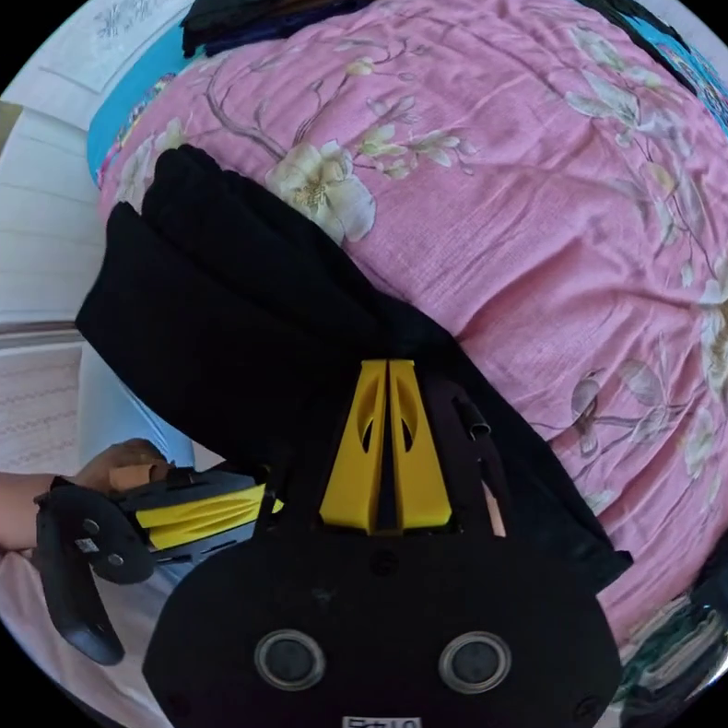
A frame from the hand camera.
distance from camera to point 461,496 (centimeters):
6.1
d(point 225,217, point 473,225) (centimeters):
15.4
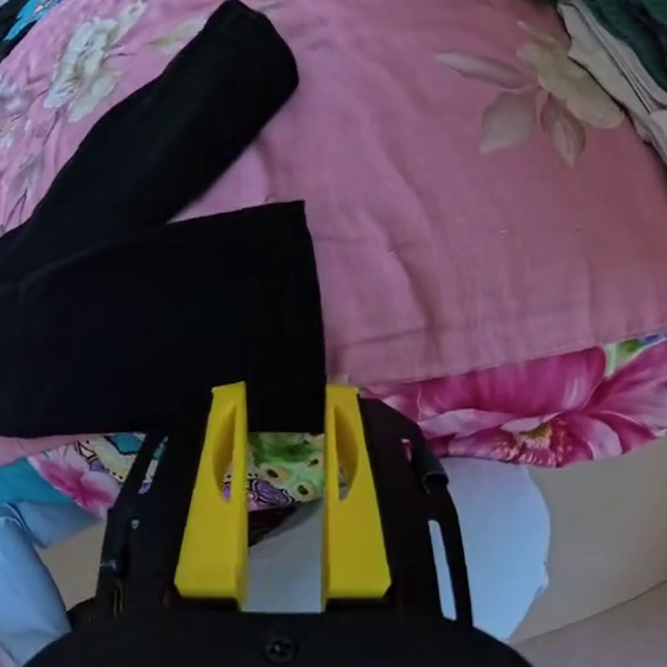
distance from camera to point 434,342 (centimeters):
14.8
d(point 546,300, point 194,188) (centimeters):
18.6
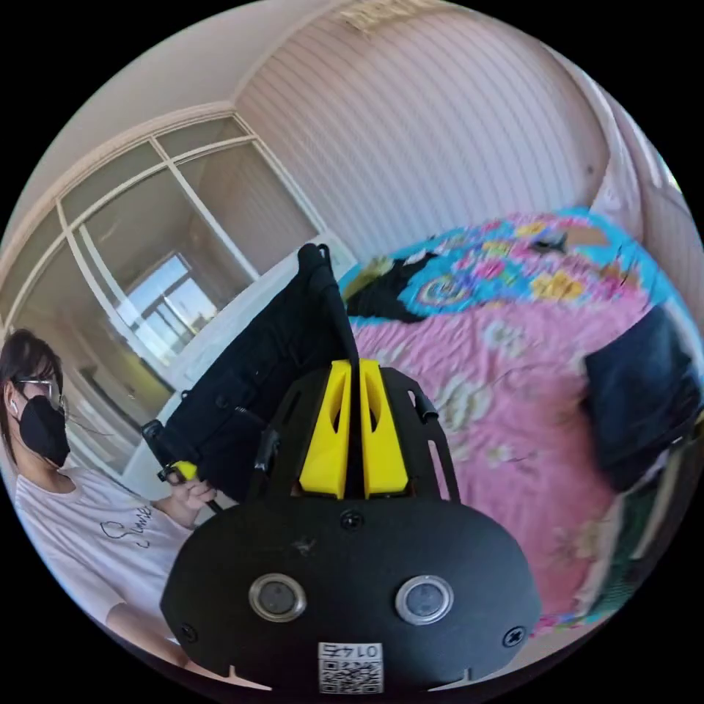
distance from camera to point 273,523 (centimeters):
4.2
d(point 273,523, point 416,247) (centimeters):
164.5
